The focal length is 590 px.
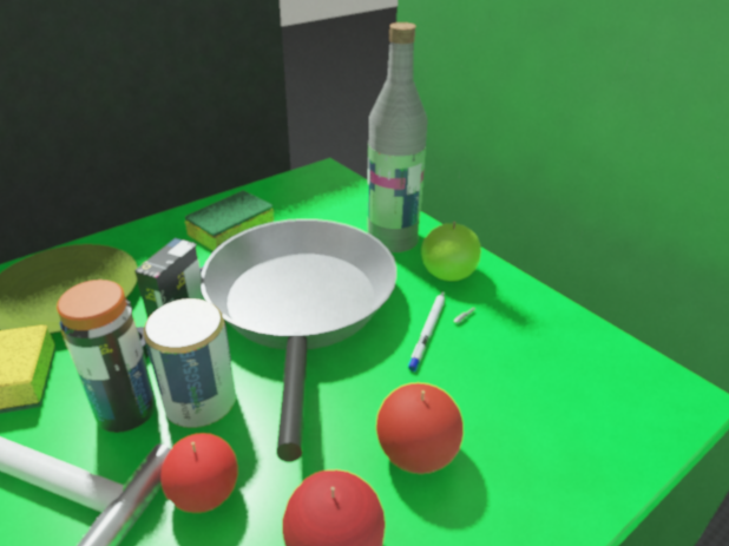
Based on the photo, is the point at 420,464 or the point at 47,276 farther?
the point at 47,276

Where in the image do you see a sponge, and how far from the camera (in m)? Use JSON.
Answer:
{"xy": [13, 370], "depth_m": 0.597}

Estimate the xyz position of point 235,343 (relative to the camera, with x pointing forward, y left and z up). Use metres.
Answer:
(0.689, 0.151, -0.082)

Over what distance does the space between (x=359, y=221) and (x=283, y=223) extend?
139 mm

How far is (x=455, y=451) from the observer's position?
52.9cm

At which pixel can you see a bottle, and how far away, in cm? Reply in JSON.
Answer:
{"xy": [396, 150], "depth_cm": 75.1}

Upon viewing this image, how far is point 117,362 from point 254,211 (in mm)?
382

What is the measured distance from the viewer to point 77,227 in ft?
3.348

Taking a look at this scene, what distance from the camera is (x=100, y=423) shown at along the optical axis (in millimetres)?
576

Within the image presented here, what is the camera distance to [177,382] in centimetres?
54.9

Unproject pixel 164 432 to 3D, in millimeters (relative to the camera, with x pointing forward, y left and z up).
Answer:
(587, 198, -157)

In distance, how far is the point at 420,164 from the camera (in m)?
0.779

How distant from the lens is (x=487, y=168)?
1011 mm

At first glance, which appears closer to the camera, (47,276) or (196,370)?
(196,370)

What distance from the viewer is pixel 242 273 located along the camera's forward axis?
0.791m

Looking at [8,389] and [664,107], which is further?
[664,107]

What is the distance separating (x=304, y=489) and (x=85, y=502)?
201 mm

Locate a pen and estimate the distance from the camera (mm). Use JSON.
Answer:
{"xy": [426, 334], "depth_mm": 692}

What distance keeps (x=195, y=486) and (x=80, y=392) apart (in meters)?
0.221

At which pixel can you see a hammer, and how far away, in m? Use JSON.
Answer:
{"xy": [46, 477], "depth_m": 0.518}

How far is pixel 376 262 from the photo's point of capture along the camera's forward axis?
0.779 meters
